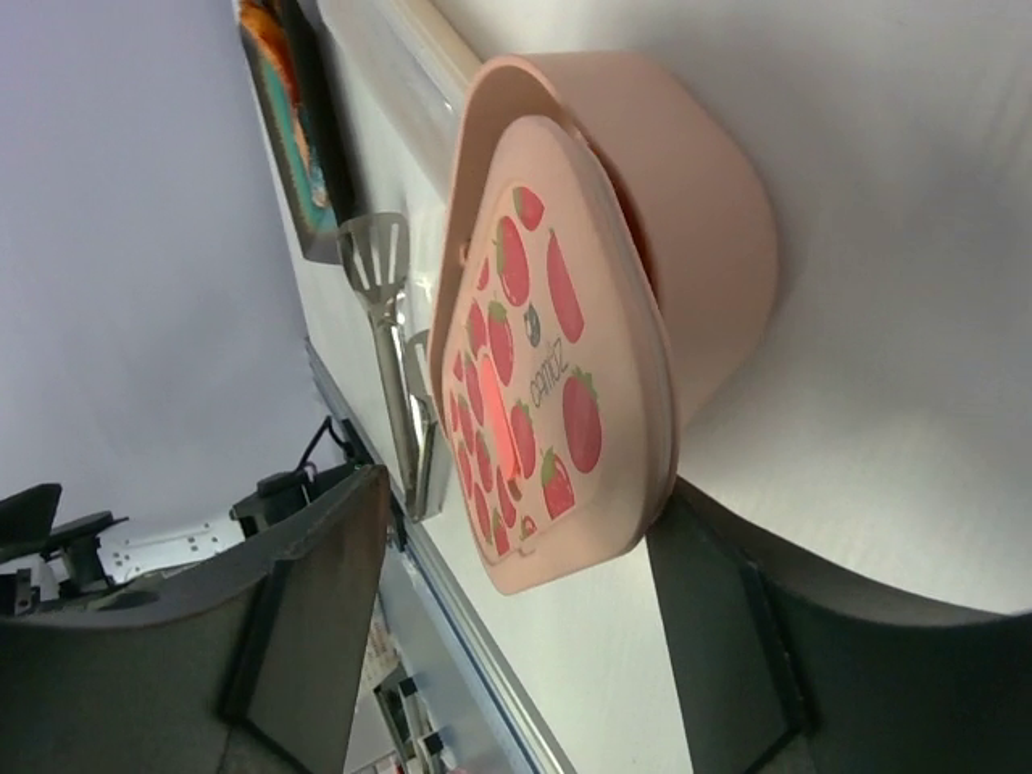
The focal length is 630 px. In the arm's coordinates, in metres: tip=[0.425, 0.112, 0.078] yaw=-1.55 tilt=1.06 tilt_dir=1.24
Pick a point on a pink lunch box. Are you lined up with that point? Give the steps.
Pink lunch box: at (610, 258)
Spot straight below the gripper: (552, 461)
Gap right in the picture ~ 0.015 m
Gap up in the picture ~ 0.056 m
Picture right, in the arm's axes = (cos(yaw), sin(yaw)) = (cos(-1.55), sin(-1.55)) = (0.021, -1.000)
Picture up, in the arm's axes = (-sin(yaw), cos(yaw)) = (1.000, 0.021)
Move = gap right * picture right + gap up * picture up = 0.015 * (0.021, -1.000) + 0.056 * (1.000, 0.021) = (0.056, -0.014) m
Target = tip + move = (0.425, 0.112) + (0.056, -0.014) = (0.481, 0.098) m
Length of the move = sqrt(0.056**2 + (-0.014)**2) = 0.058 m
Lined up (within 0.02 m)? 0.058 >= 0.02, so no
